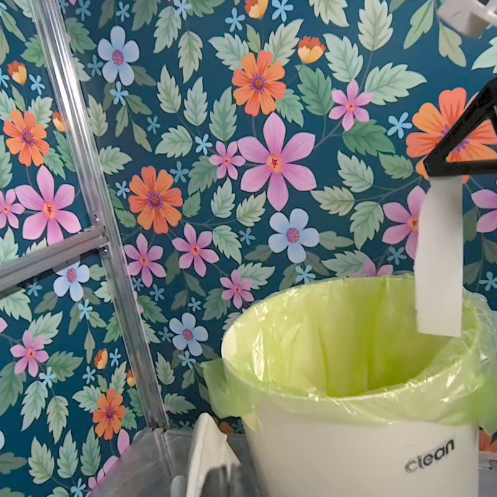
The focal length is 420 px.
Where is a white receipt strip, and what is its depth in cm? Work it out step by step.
Position in the image: (440, 257)
Endpoints: (437, 335), (440, 177)
Span in the image = sqrt((440 - 437)**2 + (335 - 177)**2) = 158 px
Actual span ~ 13.2 cm
Depth = focal length * actual span / span in the image = 420 * 13.2 / 158 = 35.1 cm
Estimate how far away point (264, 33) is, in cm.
63.6
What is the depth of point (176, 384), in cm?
90.0
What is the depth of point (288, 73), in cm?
63.8
